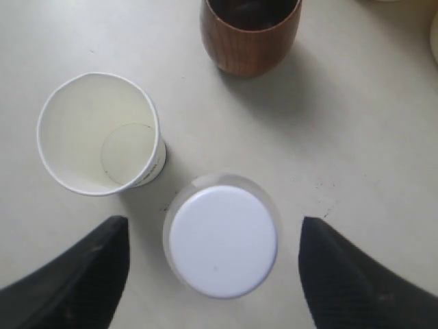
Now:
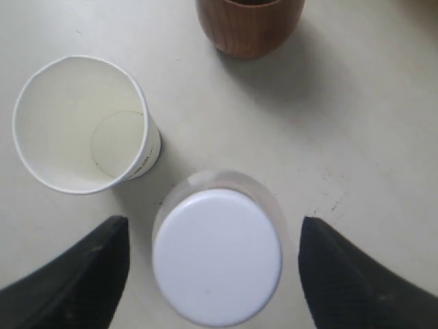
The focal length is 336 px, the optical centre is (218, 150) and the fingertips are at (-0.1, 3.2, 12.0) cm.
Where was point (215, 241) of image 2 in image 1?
[221, 227]
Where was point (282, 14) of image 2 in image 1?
[278, 39]
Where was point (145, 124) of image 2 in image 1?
[156, 133]
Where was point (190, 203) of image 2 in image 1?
[199, 195]
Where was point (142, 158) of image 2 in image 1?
[152, 165]
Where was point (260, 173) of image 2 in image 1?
[258, 182]
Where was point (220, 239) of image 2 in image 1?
[225, 226]
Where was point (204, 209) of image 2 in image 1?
[212, 200]
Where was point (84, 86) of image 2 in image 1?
[100, 99]
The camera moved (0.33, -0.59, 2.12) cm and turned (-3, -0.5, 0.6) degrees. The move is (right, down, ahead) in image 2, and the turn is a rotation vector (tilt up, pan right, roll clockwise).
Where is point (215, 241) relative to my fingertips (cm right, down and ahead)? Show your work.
Same point in image 1: (221, 227)
Lens distortion: small
Without the rotation = (221, 227) rotated by (3, 0.5, -0.6) degrees = (225, 209)
Shift in y = 209 - 241 = -32 px
Pixels from centre = 209 - 150 = 59 px
Depth = (focal length * move down - pixels from centre * move ahead) / shift = (336 * (-0.59) - 59 * 2.12) / (-32) = (-198.24 - 125.08) / (-32) = -323.32 / (-32) = 10.1 cm
Right of the camera = (x - centre x) * depth / focal length = (215 - 218) * 10.1 / 336 = -0.1 cm
Down from the camera = (y - centre y) * depth / focal length = (241 - 150) * 10.1 / 336 = 2.7 cm
From the fingertips = (right, down, depth) - fingertips = (-0.1, 2.7, 10.1) - (-0.1, 3.2, 12.0) = (0.0, -0.5, -1.9) cm
Would the fingertips close on that exact spot? maybe
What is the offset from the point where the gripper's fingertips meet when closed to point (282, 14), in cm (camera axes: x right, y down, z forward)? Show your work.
Same point in image 1: (278, 39)
Lens distortion: small
Without the rotation = (278, 39) rotated by (3, 0.5, -0.6) degrees = (281, 18)
Shift in y = 18 - 14 = 4 px, too small to triangulate
Depth by eye: about 20.7 cm
Right of the camera: about 3.9 cm
Down from the camera: about -8.2 cm
From the fingertips = (right, down, depth) - fingertips = (3.9, -8.2, 20.7) - (-0.1, 3.2, 12.0) = (4.0, -11.4, 8.7) cm
Would the fingertips close on that exact spot? no
